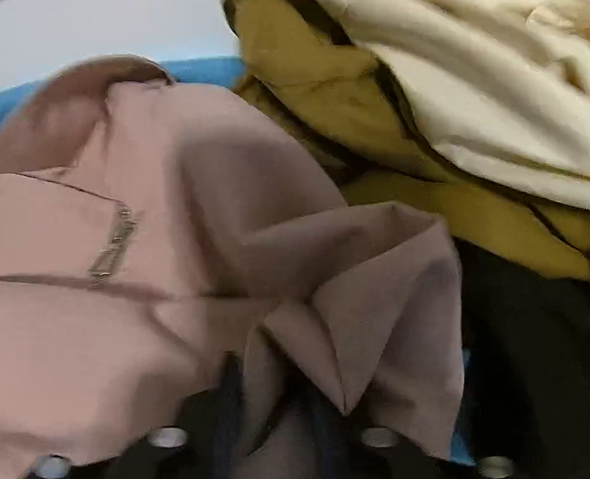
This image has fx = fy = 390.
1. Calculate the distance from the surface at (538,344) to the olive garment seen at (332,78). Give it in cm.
Somewhere around 10.9 cm.
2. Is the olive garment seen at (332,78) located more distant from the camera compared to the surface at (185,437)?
Yes.
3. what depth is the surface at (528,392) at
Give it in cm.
The surface at (528,392) sits about 9.7 cm away.
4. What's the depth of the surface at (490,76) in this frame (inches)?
Depth: 3.9 in.
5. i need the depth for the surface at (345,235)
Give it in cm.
Approximately 10.7 cm.
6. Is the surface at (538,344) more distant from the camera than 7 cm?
Yes.
